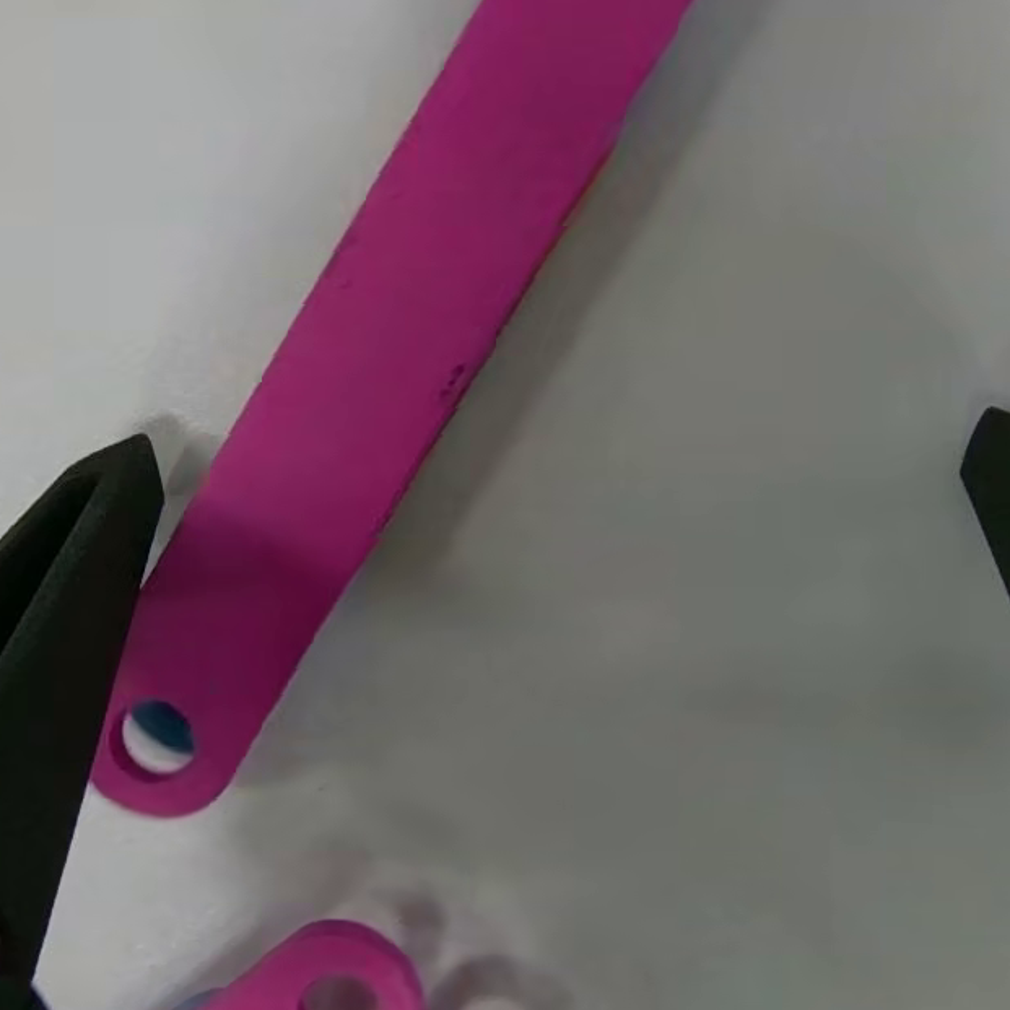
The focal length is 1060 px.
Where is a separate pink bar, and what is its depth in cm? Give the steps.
Pixel: (568, 33)
Endpoints: (312, 291), (469, 383)
Apparent span = √((469 - 312)² + (383 - 291)²) = 182 px
True span ≈ 1.9 cm
Depth = focal length × true span / apparent span = 1060 × 1.9 / 182 = 11.1 cm
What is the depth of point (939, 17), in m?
0.117
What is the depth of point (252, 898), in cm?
12.8
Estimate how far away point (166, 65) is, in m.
0.121
